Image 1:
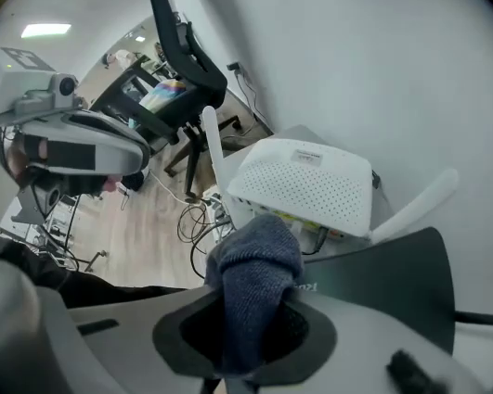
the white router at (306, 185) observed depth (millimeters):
160
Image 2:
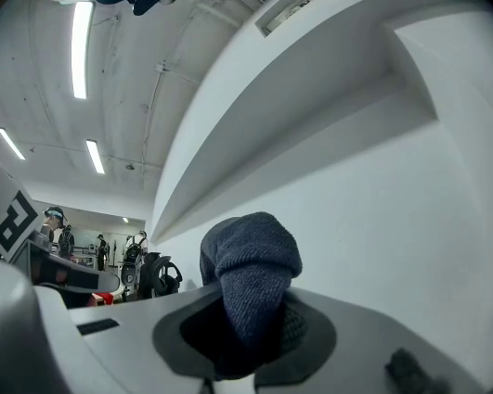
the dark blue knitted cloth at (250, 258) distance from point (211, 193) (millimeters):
653
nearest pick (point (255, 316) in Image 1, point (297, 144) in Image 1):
point (255, 316) in Image 1
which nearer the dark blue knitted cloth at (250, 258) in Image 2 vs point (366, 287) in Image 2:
dark blue knitted cloth at (250, 258) in Image 2
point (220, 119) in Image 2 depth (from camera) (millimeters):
326
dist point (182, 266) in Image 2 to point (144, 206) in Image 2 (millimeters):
3608
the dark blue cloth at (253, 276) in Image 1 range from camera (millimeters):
67
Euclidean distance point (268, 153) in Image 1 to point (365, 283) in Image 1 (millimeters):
194
